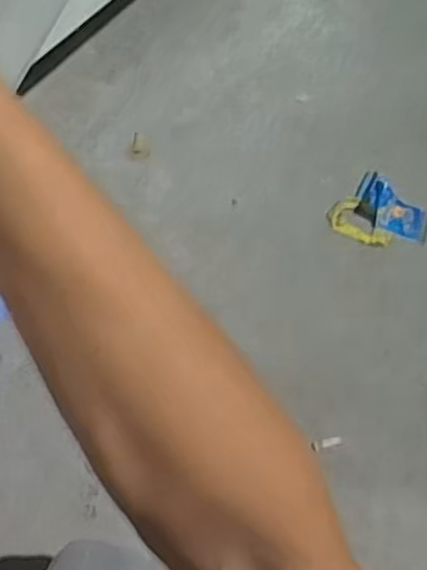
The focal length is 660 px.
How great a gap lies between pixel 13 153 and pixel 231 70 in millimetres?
974

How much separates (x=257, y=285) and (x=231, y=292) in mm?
38

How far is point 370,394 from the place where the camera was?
0.899 m

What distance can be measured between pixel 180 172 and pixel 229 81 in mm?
208

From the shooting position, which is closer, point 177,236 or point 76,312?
point 76,312

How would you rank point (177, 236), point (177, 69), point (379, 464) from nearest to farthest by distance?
1. point (379, 464)
2. point (177, 236)
3. point (177, 69)

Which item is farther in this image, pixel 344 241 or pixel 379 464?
pixel 344 241

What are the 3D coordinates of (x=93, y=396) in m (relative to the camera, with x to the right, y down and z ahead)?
(-0.049, 0.046, 0.264)

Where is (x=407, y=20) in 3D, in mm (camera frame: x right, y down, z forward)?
(324, -451, 1233)

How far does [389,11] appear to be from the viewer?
48.74 inches

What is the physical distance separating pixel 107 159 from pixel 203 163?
151 mm

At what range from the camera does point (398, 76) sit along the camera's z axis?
1.194 m

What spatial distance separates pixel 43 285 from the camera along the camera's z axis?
0.255 metres

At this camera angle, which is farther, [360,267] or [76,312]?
[360,267]

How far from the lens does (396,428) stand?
0.932 metres

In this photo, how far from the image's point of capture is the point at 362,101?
116.0cm

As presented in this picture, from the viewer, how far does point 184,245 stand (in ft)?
3.222

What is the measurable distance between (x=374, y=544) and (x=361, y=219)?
1.539 ft

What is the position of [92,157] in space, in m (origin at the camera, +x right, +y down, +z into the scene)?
(-0.193, -0.199, 1.039)

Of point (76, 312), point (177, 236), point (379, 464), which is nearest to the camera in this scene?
point (76, 312)

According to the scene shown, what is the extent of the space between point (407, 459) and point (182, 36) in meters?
0.780

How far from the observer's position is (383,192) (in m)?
1.056

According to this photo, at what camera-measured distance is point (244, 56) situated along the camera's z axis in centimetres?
117.6
